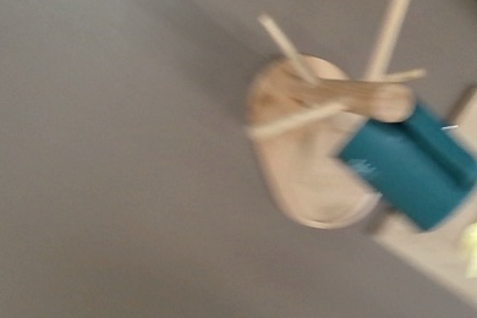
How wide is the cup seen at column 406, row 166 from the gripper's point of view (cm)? About 6.0 cm
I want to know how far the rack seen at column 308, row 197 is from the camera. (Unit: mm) About 592 mm
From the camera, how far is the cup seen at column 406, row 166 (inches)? About 12.2 in
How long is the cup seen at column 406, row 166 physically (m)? About 0.084 m
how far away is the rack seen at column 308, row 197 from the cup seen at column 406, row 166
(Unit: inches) About 11.4 in
